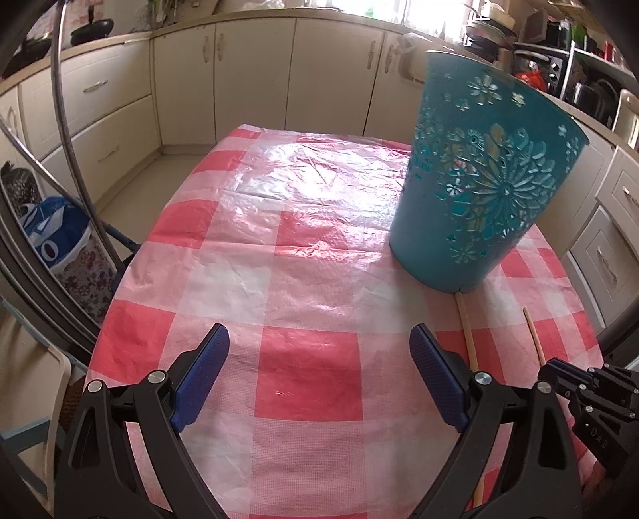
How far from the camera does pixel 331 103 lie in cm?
94.6

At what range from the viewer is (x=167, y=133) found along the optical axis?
106.2 cm

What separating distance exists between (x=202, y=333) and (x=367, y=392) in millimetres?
99

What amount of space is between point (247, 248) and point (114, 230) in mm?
556

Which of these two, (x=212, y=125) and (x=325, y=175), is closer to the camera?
(x=325, y=175)

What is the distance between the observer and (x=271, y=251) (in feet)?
0.588

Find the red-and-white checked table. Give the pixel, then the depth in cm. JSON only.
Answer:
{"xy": [312, 280], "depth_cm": 16.7}

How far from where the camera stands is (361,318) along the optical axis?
15.2 centimetres

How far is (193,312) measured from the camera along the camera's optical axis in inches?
5.32

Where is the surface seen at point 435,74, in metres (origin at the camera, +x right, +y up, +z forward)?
(0.068, 0.108, 0.100)

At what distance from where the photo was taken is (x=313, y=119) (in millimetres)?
1016

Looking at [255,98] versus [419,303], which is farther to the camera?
[255,98]

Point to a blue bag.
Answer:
(52, 236)

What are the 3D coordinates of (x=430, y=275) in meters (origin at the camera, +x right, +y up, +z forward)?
(0.085, -0.012, 0.171)

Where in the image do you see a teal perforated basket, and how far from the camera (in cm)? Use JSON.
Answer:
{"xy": [479, 172], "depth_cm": 10.5}

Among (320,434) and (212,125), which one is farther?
(212,125)

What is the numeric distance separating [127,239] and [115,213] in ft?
1.744

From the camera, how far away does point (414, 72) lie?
70.9 centimetres

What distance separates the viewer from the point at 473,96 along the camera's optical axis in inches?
3.29

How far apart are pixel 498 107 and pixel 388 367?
0.154 meters
